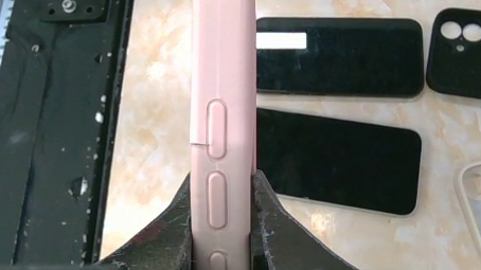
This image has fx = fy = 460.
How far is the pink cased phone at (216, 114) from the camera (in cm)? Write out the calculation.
Actual size ~ 1.3 cm
Edges: (191, 114), (255, 114)
Apparent size = 255 - 191 = 64 px
Depth = focal length * actual size / apparent size = 460 * 1.3 / 64 = 9.3 cm
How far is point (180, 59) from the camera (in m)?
0.426
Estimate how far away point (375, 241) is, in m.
0.351
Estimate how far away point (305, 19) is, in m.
0.409
